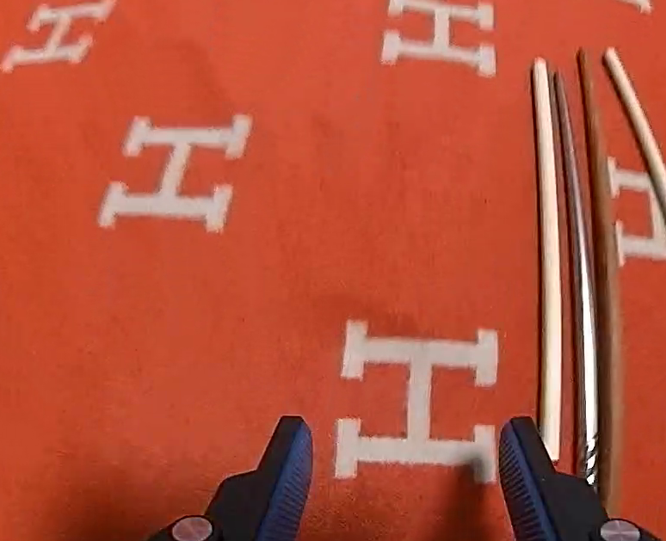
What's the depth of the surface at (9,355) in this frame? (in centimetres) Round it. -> approximately 15 centimetres
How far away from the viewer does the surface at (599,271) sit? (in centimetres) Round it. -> approximately 16 centimetres
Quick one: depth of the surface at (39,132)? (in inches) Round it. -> approximately 7 inches
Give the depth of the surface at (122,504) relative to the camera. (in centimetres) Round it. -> approximately 14 centimetres
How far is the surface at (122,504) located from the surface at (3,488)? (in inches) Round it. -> approximately 2 inches
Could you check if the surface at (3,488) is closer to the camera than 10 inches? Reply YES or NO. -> YES
